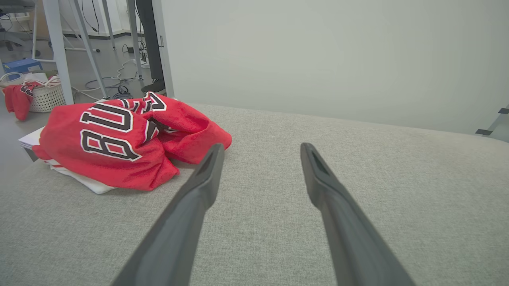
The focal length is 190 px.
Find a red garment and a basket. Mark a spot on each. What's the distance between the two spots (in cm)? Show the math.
Red garment: pixel (110, 138), depth ≈ 20.2 cm
Basket: pixel (48, 93), depth ≈ 96.9 cm
Offset in the image plane ≈ 95.9 cm
Depth offset = 96.9 − 20.2 = 76.7 cm
Total distance = √(offset in the image plane² + depth offset²) = √(95.9² + 76.7²) = 122.8 cm
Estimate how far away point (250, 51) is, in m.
0.600
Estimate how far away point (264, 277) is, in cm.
17.9
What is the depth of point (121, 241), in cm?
19.3
